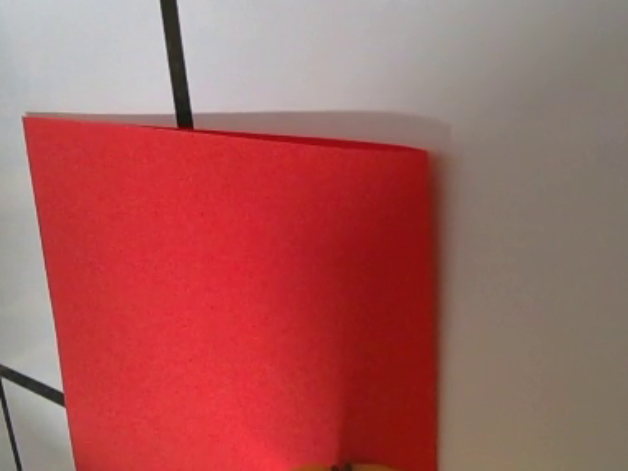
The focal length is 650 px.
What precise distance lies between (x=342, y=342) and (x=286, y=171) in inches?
0.91

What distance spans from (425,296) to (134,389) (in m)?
0.070

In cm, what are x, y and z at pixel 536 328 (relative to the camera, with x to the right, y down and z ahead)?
(2.3, 1.0, 6.8)

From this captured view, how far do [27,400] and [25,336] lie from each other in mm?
21

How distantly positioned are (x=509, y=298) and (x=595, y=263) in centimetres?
1.0

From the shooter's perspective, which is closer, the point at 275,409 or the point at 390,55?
the point at 390,55

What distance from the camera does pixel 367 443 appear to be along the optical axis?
85 mm

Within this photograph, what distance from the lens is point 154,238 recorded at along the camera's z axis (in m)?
0.107

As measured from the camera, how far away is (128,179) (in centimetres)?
10.9

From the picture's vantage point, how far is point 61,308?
0.138m

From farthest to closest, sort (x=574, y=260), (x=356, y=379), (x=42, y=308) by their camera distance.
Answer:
(x=42, y=308), (x=356, y=379), (x=574, y=260)

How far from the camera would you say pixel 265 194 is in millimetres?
87

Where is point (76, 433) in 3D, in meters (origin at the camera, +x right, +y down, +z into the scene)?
(-0.054, 0.045, 0.149)

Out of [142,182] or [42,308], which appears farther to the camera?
[42,308]

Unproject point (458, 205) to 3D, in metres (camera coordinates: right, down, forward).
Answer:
(0.016, -0.003, 0.071)

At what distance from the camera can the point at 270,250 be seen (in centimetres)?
8.9

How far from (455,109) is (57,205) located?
0.293ft

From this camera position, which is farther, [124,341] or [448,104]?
[124,341]

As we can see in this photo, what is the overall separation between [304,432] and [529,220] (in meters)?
0.045

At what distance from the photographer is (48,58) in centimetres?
12.3

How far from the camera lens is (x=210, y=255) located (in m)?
0.097

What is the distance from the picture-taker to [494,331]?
7.1 cm

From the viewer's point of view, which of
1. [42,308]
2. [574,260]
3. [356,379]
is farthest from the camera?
[42,308]
